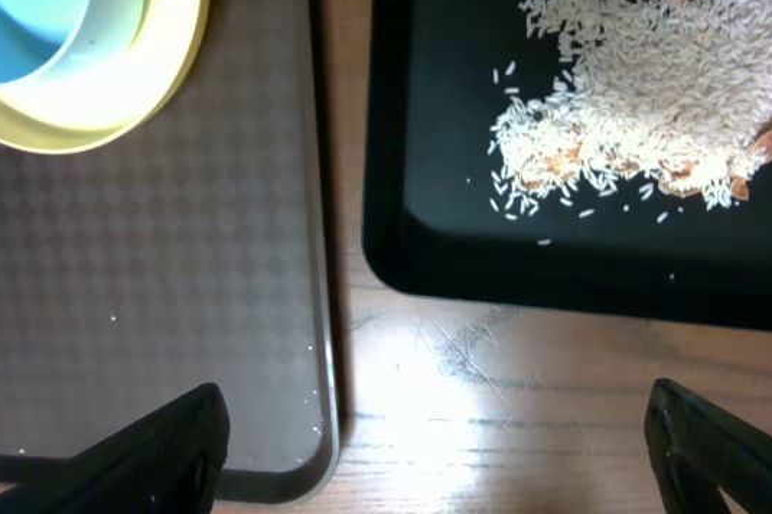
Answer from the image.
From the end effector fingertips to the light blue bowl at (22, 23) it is 31.5 centimetres.
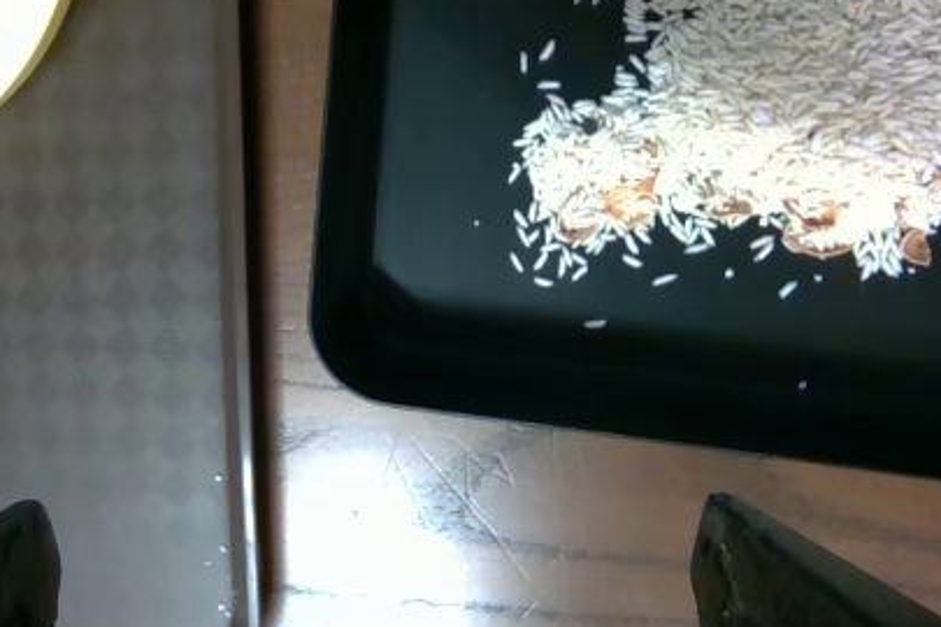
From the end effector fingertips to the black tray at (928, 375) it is 21.5 centimetres.
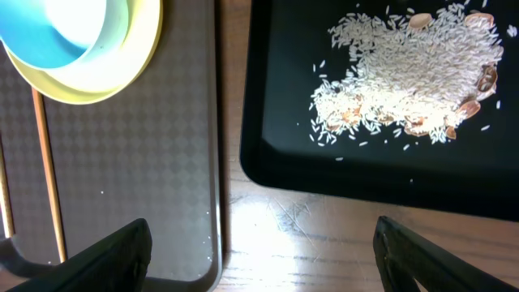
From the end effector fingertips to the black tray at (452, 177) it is 21.4 centimetres.
